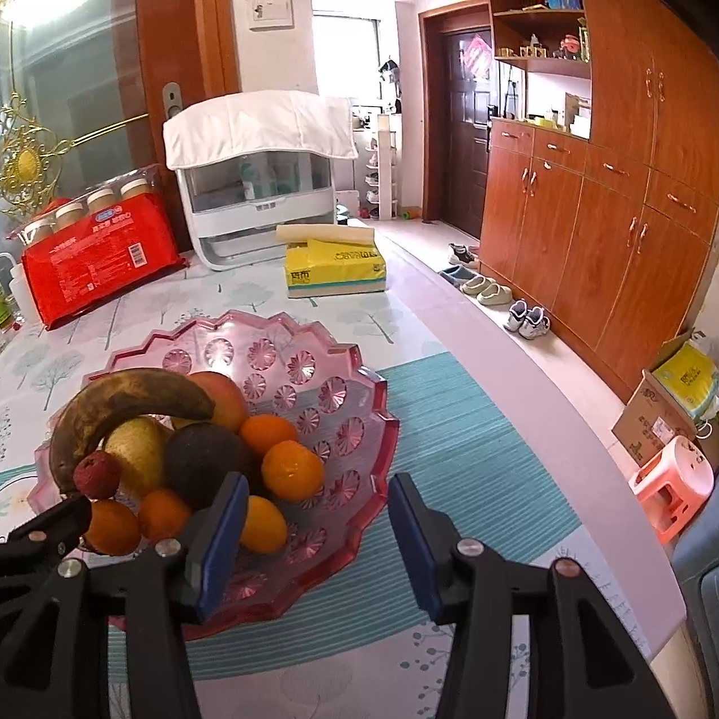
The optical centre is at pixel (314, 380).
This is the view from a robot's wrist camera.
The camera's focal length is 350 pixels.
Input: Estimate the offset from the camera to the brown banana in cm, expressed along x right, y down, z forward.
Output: (-13.2, 0.5, 20.1)
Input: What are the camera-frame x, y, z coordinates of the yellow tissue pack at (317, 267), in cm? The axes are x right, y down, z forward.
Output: (0.0, -16.0, 43.3)
